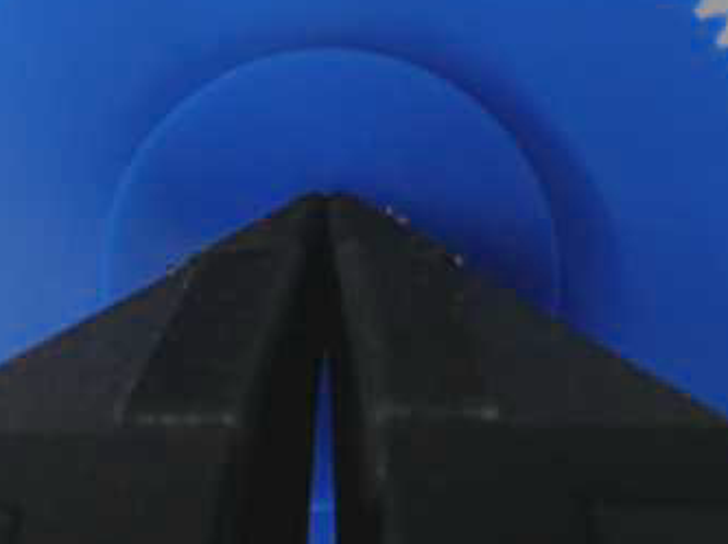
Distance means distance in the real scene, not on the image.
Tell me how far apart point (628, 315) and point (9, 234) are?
0.250ft

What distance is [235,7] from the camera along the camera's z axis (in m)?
0.171

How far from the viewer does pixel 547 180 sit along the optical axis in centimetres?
17.2

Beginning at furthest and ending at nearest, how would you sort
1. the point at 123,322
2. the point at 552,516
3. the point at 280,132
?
the point at 280,132, the point at 123,322, the point at 552,516

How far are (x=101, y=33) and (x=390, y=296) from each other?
75mm

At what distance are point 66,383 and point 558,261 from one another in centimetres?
9.0

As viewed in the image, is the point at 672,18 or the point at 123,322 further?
the point at 672,18

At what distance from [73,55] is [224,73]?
0.061 ft

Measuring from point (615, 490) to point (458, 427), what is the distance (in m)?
0.011

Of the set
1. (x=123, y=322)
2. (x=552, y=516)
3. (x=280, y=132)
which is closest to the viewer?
(x=552, y=516)

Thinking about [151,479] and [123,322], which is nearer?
[151,479]

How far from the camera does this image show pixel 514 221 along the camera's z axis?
170 mm

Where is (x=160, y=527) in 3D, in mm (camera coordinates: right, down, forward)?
(-11, 13, 74)

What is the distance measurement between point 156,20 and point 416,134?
3.5cm

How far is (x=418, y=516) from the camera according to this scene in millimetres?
77

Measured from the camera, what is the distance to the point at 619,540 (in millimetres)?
74

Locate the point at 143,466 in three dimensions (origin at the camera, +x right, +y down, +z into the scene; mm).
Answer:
(-12, 11, 80)

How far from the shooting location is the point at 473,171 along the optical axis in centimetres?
17.0

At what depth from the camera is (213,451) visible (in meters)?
0.082

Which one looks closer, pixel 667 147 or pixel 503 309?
pixel 503 309

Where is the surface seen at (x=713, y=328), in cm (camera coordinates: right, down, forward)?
(4.3, 0.7, 17.5)

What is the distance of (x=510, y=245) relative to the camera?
0.559 ft

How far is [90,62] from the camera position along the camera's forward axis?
172 millimetres
